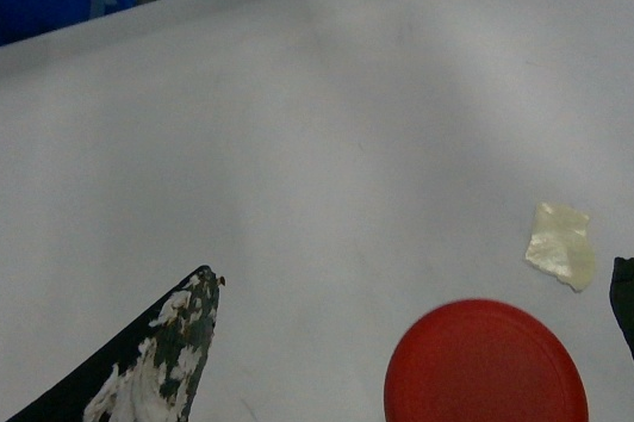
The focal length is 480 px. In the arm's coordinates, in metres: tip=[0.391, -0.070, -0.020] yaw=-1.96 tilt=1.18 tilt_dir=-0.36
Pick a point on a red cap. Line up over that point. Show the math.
Red cap: at (480, 376)
Spot straight below the gripper: (420, 374)
Gap right in the picture ≈ 0.011 m
Gap up in the picture ≈ -0.019 m
Picture right, in the arm's axes = (cos(yaw), sin(yaw)) = (cos(-1.96), sin(-1.96)) = (-0.379, -0.925)
Picture up, in the arm's axes = (-sin(yaw), cos(yaw)) = (0.925, -0.379)
Move = gap right * picture right + gap up * picture up = 0.011 * (-0.379, -0.925) + (-0.019) * (0.925, -0.379) = (-0.022, -0.003) m
Target = tip + move = (0.391, -0.070) + (-0.022, -0.003) = (0.369, -0.073) m
Distance to move = sqrt((-0.022)^2 + (-0.003)^2) = 0.022 m
Lined up to begin with (within 0.02 m)? 0.022 >= 0.02, so no
